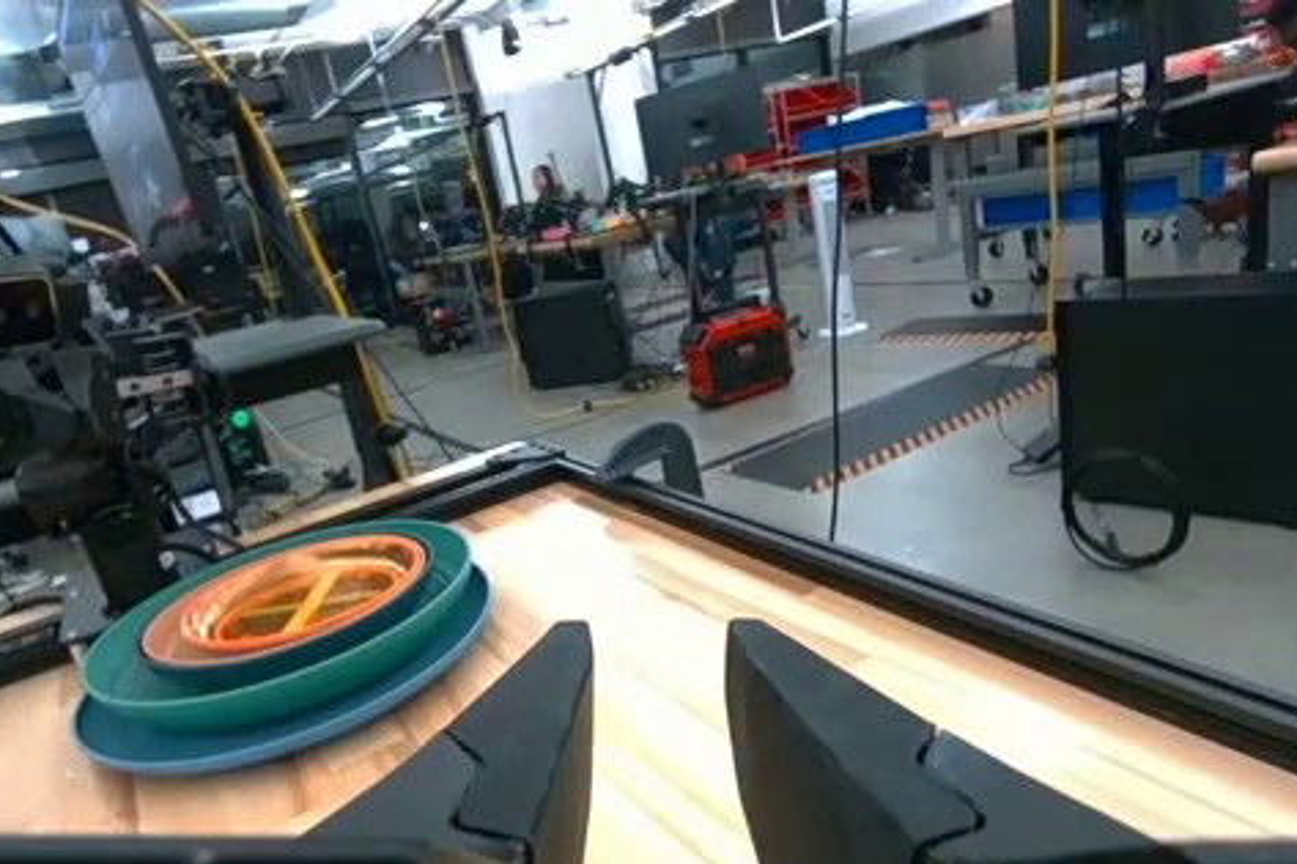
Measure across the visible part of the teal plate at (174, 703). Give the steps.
Physical size ≈ 22.6 cm
Edges: (90, 696), (470, 561)
Size in pixels = √((470 - 90)² + (696 - 561)²) = 403 px
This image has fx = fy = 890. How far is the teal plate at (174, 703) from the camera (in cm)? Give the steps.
Distance from the camera = focal length × physical size / size in pixels = 890 × 22.6 / 403 = 49.9 cm
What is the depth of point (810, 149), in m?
4.663
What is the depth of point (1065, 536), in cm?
222.2
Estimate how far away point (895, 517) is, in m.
2.524
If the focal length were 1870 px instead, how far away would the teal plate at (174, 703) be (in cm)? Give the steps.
Distance from the camera = focal length × physical size / size in pixels = 1870 × 22.6 / 403 = 104.9 cm
